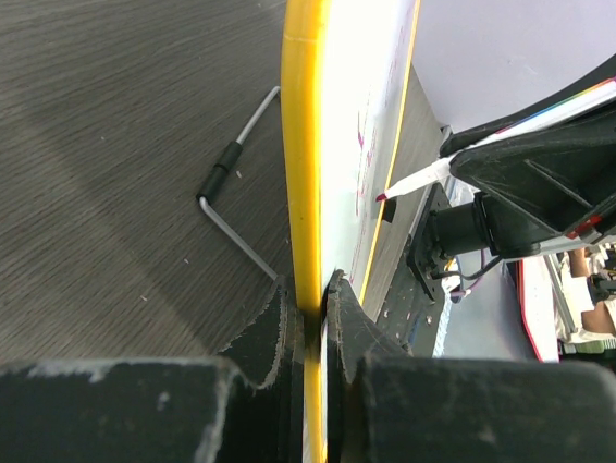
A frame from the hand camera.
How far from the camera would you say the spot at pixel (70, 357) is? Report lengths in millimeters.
186 mm.
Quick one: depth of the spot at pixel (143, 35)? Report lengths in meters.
0.261 m.
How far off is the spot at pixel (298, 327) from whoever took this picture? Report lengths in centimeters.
10.1 cm.
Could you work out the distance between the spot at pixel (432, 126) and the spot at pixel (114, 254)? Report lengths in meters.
0.606 m.
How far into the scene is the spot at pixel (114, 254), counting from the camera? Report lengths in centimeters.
21.4 cm.
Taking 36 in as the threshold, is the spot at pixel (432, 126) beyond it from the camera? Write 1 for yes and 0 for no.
0
